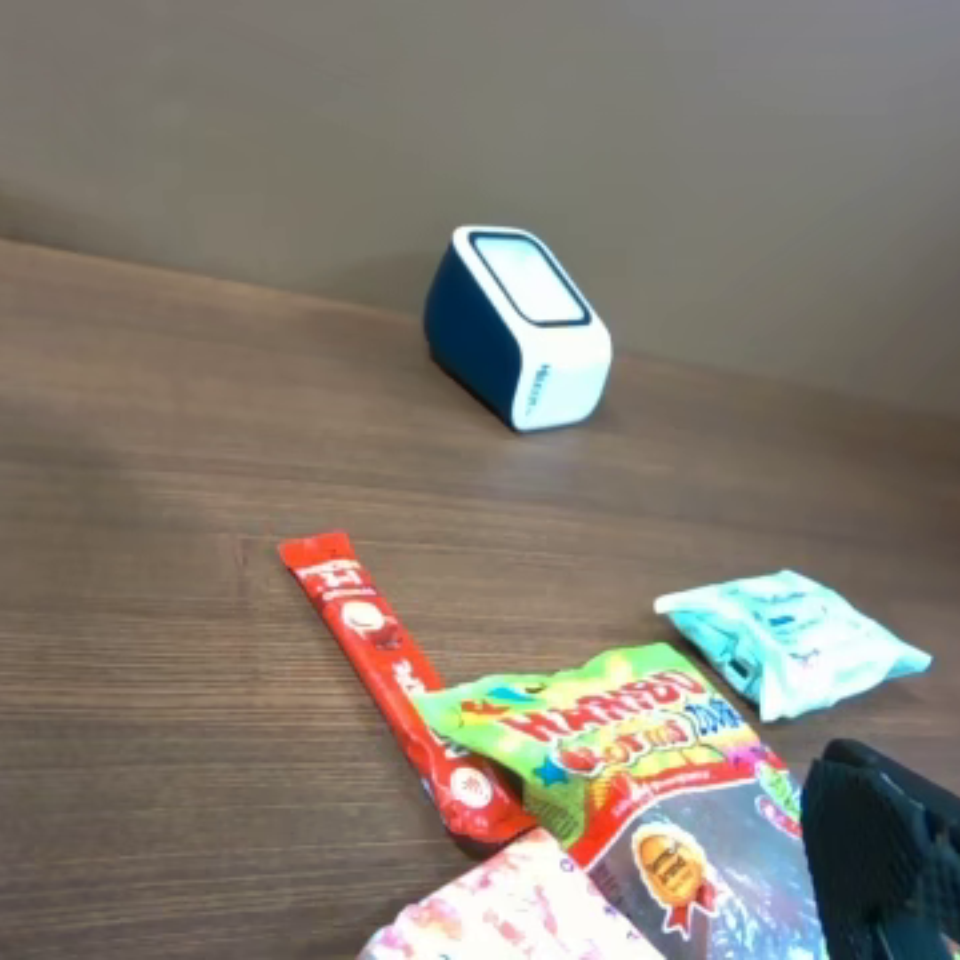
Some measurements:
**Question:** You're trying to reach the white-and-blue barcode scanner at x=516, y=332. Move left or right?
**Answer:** right

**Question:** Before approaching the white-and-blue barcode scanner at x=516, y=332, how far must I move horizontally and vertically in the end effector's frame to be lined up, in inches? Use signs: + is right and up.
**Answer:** [+3.3, -2.9]

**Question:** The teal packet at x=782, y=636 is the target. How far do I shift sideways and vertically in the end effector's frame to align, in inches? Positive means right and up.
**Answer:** [+7.3, -6.4]

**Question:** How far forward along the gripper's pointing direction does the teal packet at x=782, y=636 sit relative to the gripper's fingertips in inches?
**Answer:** 9.9

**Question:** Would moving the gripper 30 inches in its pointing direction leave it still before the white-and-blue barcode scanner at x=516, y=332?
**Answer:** no

